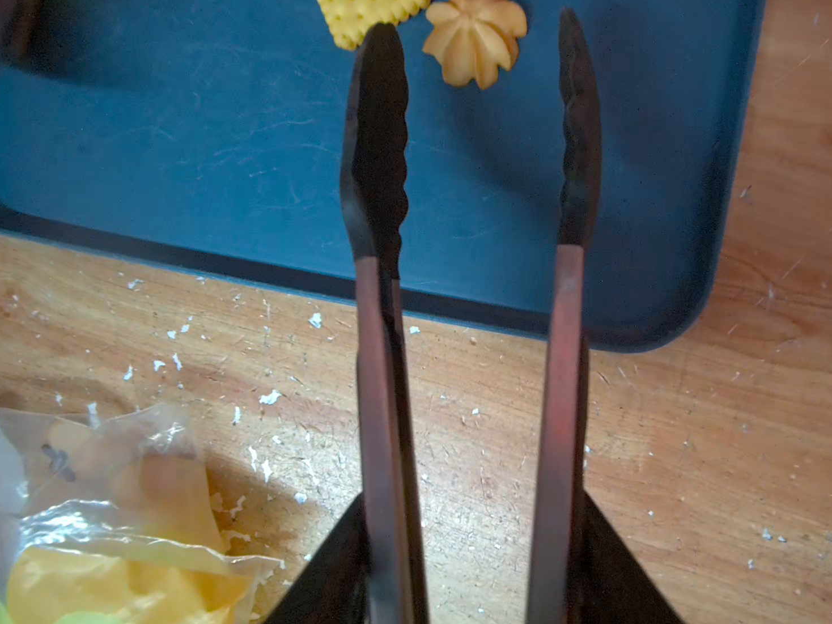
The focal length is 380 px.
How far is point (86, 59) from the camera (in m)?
0.196
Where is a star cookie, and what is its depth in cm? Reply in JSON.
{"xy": [476, 33], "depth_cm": 16.6}
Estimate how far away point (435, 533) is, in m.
0.189
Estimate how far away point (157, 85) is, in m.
0.192
